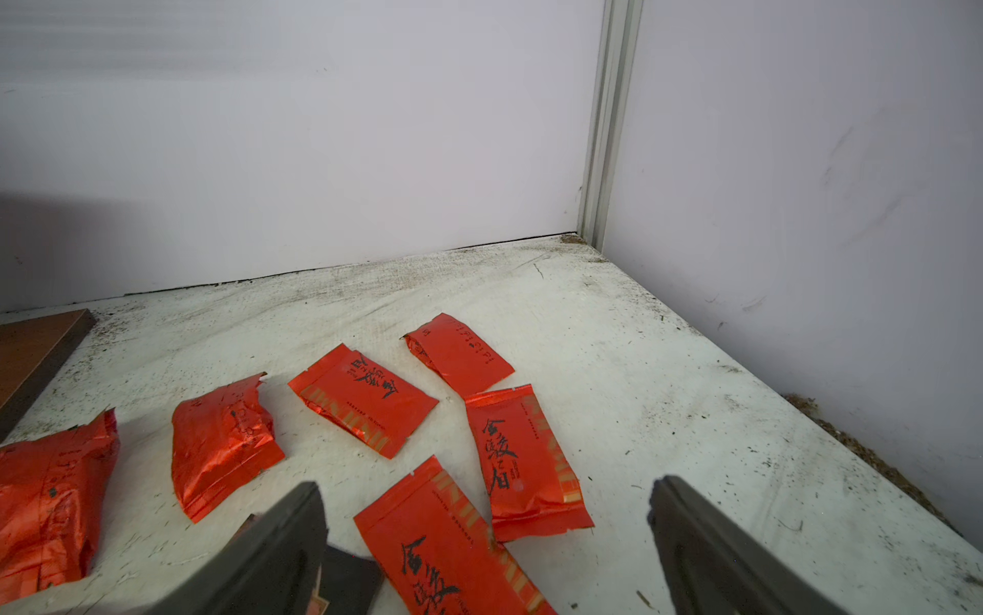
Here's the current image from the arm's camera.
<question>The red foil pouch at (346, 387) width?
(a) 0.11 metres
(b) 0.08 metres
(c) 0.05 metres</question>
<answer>(c)</answer>
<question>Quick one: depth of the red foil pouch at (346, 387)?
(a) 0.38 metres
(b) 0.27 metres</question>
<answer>(b)</answer>
